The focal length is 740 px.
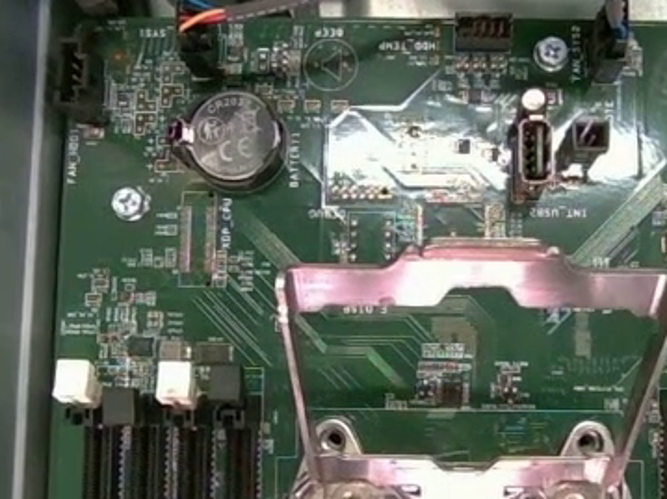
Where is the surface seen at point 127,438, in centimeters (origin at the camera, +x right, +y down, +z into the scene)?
(-4.4, 4.1, 16.0)

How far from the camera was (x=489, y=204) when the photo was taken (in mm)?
164

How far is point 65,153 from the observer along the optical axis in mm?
178

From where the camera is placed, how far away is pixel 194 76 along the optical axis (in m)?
0.18

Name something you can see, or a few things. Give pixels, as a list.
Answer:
- cpu cover (480,273)

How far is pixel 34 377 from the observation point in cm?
16.5

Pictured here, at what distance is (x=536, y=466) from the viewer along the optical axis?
148 mm

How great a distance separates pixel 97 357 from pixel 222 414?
0.106 feet

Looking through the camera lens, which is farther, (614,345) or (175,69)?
(175,69)

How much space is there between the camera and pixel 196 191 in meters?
0.17

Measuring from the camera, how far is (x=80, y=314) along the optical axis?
171mm

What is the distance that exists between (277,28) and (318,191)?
40 mm

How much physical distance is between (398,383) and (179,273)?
55 millimetres

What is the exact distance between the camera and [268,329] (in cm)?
16.5

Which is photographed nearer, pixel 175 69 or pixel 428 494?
pixel 428 494

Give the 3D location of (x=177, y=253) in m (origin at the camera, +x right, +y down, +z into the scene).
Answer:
(-0.034, 0.001, 0.171)

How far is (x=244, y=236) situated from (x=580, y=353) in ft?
0.26
